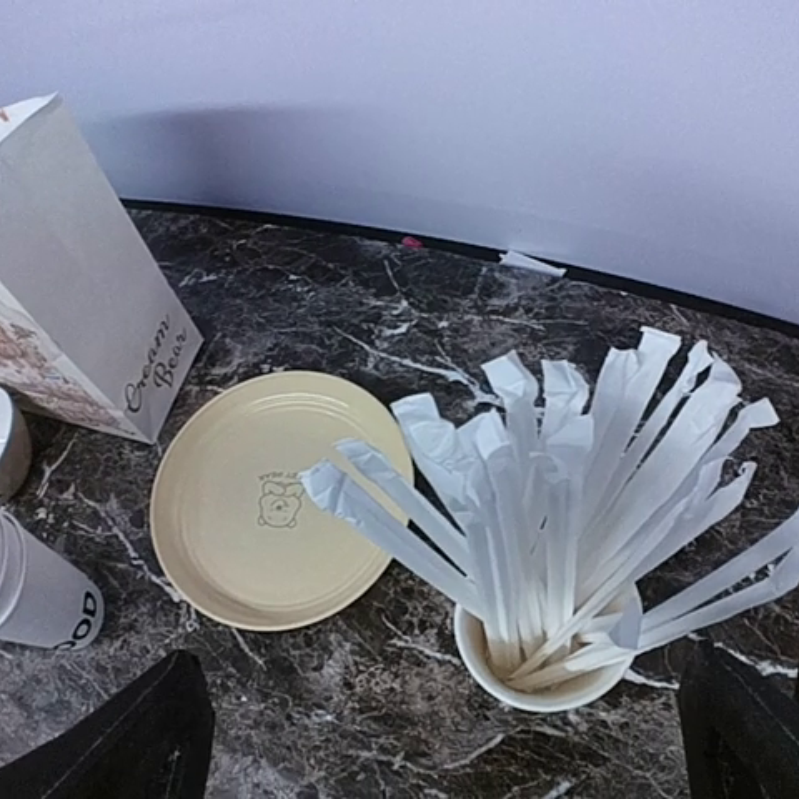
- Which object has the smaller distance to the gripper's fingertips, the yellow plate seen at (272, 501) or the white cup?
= white cup
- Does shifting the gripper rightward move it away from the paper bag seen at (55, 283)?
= yes
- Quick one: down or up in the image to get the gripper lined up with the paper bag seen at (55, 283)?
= up
